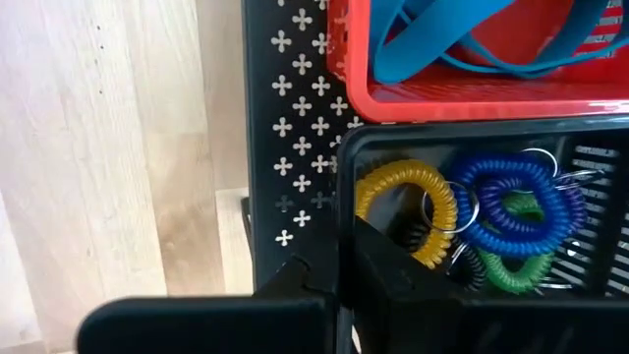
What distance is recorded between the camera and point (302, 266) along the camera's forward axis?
0.069 meters

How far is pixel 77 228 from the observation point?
24.2 centimetres

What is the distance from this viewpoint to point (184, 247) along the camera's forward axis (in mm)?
267

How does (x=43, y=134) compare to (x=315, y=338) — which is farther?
(x=43, y=134)

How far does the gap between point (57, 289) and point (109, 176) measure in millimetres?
101

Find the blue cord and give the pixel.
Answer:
(442, 40)

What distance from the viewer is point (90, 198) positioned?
0.240 meters

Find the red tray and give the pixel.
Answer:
[442, 98]

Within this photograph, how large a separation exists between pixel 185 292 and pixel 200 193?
0.304 ft

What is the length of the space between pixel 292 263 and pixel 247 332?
1.47 inches

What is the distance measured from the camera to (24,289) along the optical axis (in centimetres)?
24.3

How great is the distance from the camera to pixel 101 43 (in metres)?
0.215

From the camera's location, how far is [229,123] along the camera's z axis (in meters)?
0.251

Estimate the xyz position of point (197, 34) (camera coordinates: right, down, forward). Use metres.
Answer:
(-0.084, -0.101, 0.229)

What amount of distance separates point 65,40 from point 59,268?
0.168 m

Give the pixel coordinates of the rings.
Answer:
(511, 201)

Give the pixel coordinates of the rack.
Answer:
[286,98]

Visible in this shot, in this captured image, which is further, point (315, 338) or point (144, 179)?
point (144, 179)

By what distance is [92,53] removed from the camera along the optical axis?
215mm

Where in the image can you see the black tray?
(462, 136)

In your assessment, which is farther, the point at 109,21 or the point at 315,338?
the point at 109,21

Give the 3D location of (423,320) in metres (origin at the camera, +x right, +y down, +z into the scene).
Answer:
(0.017, 0.022, 0.048)
